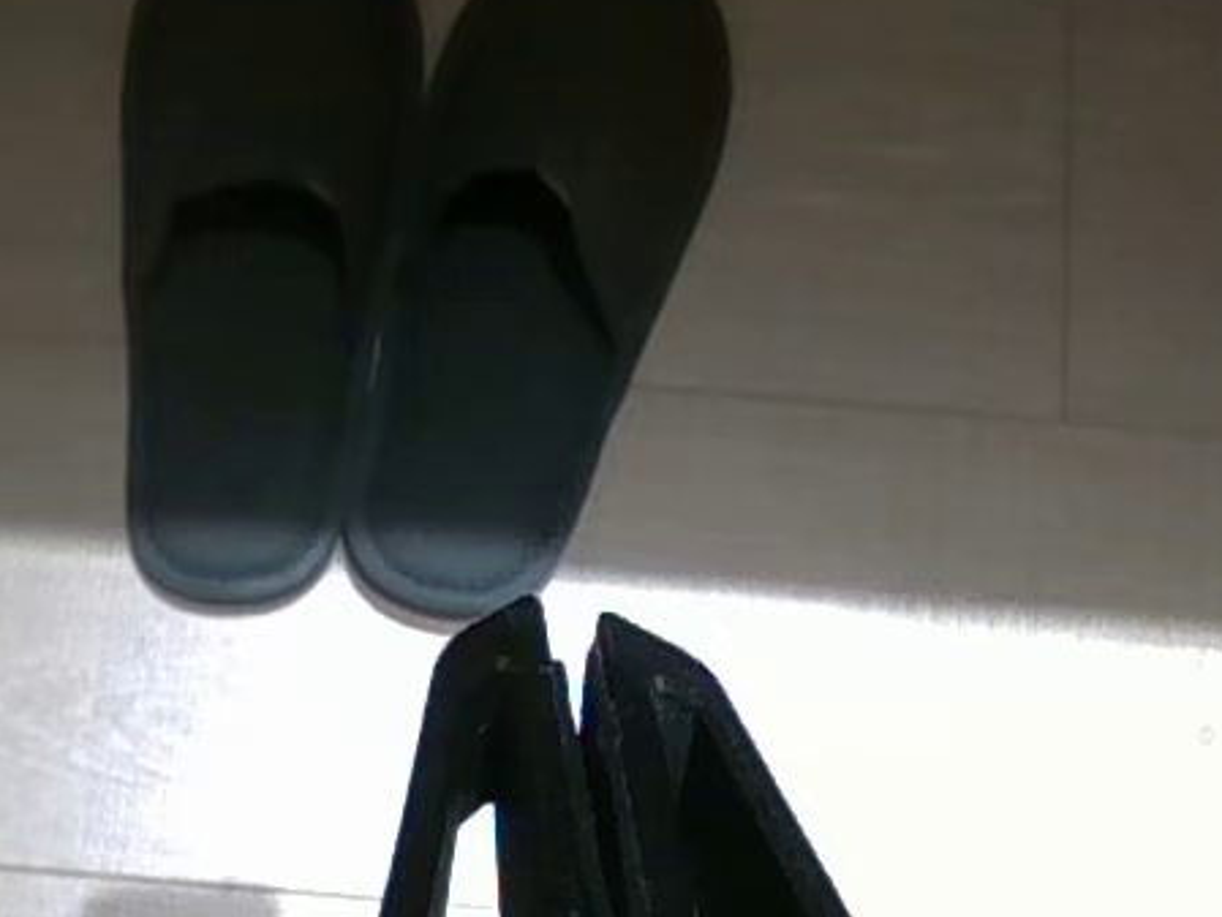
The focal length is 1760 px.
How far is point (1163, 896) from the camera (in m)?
0.61
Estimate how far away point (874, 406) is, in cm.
64.5
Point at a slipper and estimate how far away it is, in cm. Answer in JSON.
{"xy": [276, 47], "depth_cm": 62.3}
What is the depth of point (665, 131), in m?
0.63
